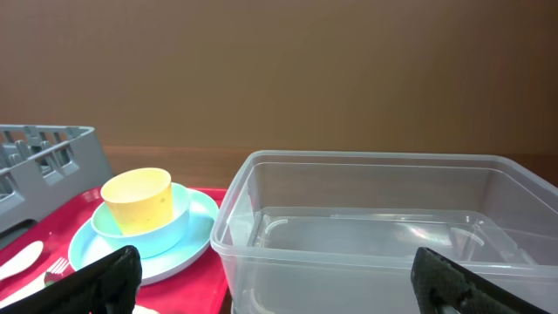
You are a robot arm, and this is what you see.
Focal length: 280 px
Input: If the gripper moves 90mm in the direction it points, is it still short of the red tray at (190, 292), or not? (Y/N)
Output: Y
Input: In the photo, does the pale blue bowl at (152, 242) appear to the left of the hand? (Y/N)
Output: Y
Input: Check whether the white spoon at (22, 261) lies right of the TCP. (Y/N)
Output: N
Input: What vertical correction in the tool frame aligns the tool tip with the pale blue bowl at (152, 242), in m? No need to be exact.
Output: down: 0.15
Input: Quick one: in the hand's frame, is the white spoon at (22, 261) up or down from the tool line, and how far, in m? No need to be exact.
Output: down: 0.19
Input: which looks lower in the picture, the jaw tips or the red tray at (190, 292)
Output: the red tray at (190, 292)
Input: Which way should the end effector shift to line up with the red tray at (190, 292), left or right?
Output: left
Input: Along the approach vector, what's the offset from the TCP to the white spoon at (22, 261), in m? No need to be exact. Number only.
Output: 0.18
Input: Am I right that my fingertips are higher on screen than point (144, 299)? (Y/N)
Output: Y
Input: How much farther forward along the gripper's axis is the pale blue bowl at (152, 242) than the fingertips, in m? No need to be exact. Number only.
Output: 0.18
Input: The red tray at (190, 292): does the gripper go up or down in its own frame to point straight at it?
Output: down
